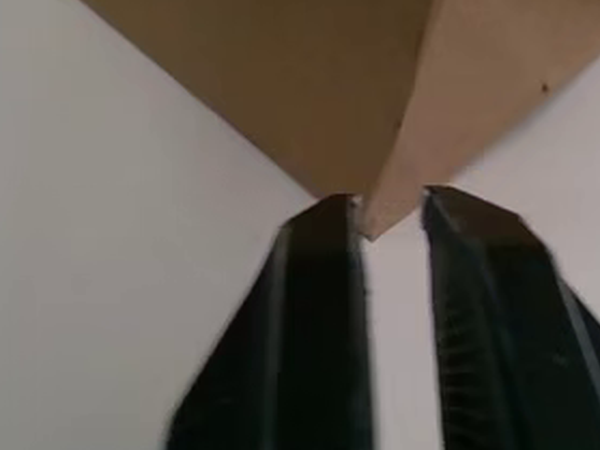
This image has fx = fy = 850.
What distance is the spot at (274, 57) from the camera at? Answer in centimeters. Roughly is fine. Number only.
19

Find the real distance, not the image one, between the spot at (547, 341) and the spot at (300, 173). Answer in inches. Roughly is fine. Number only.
5

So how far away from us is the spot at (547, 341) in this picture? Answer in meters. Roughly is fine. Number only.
0.07

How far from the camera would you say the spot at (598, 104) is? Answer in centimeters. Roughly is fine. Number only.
22

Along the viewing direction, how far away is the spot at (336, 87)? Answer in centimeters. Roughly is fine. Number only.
17

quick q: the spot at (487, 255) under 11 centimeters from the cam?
yes

